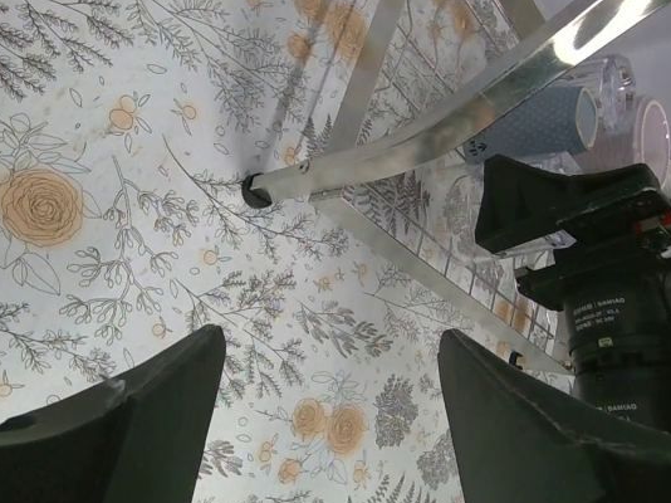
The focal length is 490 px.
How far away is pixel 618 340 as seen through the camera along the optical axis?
0.26 metres

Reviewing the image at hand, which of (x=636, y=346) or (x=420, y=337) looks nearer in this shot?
(x=636, y=346)

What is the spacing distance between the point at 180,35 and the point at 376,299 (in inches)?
9.37

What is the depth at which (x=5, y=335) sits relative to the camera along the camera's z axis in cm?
23.3

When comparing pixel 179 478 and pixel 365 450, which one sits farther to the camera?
pixel 365 450

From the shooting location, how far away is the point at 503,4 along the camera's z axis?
17.88 inches

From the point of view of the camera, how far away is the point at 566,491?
0.210 feet

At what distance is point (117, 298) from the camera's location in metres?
0.27

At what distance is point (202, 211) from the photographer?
305mm

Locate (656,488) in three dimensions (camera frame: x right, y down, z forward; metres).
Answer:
(0.033, 0.024, 0.048)

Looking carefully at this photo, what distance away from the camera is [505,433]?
87 mm

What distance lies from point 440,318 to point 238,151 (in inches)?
9.94

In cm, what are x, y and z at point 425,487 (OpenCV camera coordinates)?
(8.4, 22.0, 44.2)

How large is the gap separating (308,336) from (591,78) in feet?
1.02

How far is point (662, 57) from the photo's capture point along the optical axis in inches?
24.70

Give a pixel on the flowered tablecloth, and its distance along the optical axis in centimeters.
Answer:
(84, 132), 26.1 centimeters

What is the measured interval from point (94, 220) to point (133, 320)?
0.192 feet

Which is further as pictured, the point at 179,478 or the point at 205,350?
the point at 205,350
